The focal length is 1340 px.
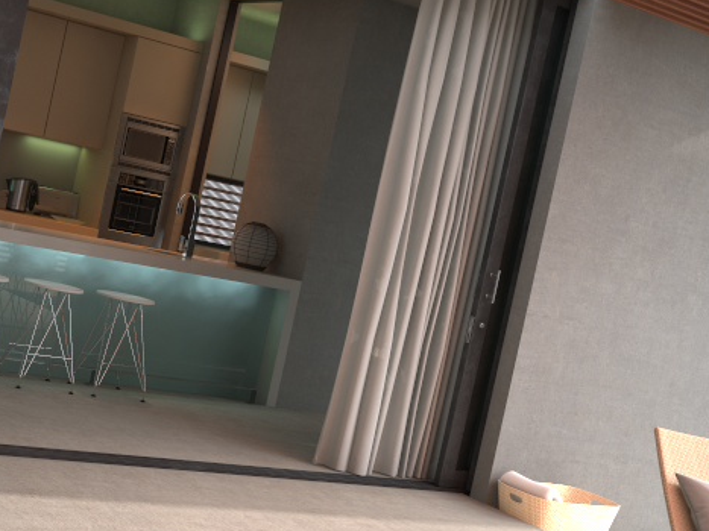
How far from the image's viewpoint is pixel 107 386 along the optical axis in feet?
28.3

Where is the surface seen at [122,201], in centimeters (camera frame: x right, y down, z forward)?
(-187, -52, 1069)

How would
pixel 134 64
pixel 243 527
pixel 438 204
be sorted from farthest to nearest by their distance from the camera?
pixel 134 64, pixel 438 204, pixel 243 527

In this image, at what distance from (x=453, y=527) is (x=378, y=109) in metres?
3.63

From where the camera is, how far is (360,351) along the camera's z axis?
748 centimetres

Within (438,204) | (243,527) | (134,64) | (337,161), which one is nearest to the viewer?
(243,527)

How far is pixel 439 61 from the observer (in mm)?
7510

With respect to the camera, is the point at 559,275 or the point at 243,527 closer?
the point at 243,527

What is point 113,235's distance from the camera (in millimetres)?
10681

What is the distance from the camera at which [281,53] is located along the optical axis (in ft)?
32.7

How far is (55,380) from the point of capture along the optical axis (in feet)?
27.6

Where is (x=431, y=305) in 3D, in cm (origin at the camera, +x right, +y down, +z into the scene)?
(43, 23, 770)

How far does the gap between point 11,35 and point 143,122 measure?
22.3 feet

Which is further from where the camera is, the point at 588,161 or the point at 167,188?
the point at 167,188

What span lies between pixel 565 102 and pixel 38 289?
3284 millimetres

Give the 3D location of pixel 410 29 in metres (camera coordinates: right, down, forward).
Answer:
(0.39, -1.67, 9.57)

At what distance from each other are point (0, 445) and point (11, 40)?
2.75m

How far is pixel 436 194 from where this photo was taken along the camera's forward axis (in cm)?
758

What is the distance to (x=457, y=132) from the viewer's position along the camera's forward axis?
25.0 feet

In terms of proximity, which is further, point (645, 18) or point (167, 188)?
point (167, 188)

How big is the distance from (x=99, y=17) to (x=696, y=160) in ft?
15.4

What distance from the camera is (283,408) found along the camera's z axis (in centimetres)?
938

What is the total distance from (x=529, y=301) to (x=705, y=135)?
5.31ft
